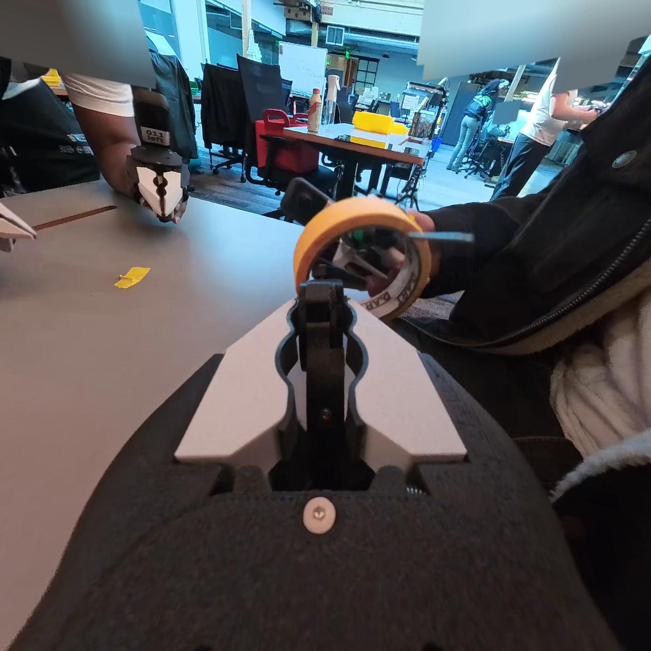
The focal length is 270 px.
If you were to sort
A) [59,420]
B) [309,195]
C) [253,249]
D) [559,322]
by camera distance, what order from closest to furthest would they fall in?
[59,420], [559,322], [309,195], [253,249]

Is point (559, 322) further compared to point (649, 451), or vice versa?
point (559, 322)

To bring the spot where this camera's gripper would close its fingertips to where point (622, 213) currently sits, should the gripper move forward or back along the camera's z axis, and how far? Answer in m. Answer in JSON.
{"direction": "forward", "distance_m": 0.084}

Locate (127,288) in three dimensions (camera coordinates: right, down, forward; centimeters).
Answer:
(-27.5, -5.2, 37.9)

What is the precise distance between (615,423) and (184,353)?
40.6cm

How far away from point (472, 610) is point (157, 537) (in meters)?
0.05

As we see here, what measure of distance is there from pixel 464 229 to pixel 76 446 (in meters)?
0.46

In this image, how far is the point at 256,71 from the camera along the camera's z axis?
169.3 centimetres

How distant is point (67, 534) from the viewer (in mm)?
178

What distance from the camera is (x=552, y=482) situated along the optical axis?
0.22 meters

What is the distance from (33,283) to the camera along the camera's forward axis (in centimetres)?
35.7

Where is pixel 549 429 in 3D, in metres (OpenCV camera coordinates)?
(0.205, 0.096, 0.251)

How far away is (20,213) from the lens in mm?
498

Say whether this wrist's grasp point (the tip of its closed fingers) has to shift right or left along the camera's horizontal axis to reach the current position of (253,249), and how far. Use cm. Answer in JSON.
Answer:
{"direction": "left", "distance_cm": 13.7}

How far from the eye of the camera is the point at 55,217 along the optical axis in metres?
0.51

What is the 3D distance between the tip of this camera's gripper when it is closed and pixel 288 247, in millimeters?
425

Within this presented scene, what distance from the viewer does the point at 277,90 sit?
1891 mm

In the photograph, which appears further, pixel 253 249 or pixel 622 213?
pixel 253 249

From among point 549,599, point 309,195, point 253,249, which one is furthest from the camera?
point 253,249

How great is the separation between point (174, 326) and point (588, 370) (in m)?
0.44

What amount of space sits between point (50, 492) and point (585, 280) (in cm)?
47.4

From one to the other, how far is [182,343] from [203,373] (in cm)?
26.2

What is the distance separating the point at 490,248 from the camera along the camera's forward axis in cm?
34.5

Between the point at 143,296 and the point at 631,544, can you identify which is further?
the point at 143,296

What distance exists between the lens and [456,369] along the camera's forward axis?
0.33 m

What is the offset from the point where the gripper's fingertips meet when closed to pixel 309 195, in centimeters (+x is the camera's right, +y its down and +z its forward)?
(-2.0, -14.1, 17.4)

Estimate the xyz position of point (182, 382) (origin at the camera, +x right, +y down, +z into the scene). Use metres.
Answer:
(-0.145, 0.058, 0.277)
